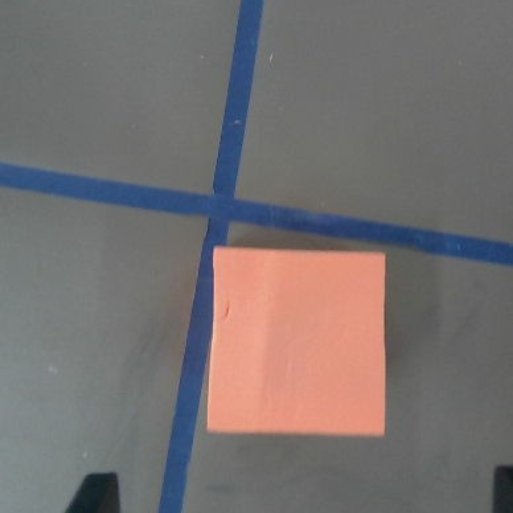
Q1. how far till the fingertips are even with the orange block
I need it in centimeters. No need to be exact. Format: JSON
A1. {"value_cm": 5}

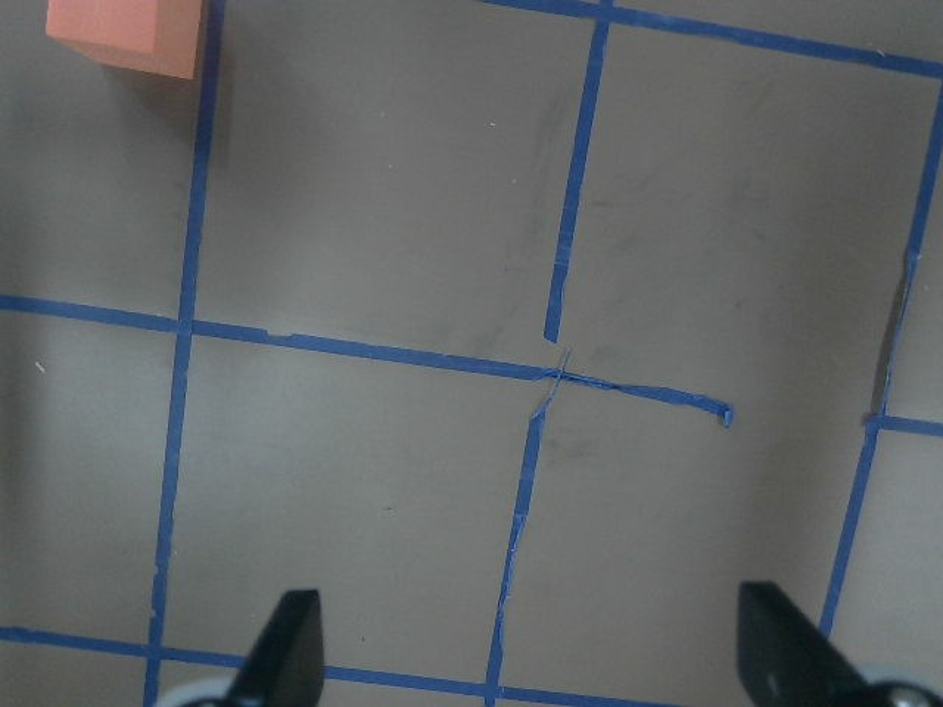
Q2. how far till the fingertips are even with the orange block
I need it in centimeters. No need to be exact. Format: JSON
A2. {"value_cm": 24}

